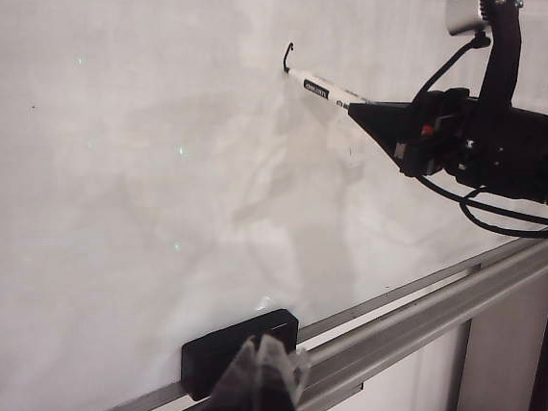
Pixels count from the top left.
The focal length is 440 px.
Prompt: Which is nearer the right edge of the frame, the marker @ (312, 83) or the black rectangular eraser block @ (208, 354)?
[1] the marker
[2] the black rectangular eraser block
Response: [1]

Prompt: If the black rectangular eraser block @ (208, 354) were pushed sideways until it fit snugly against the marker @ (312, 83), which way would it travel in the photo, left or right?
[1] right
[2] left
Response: [1]

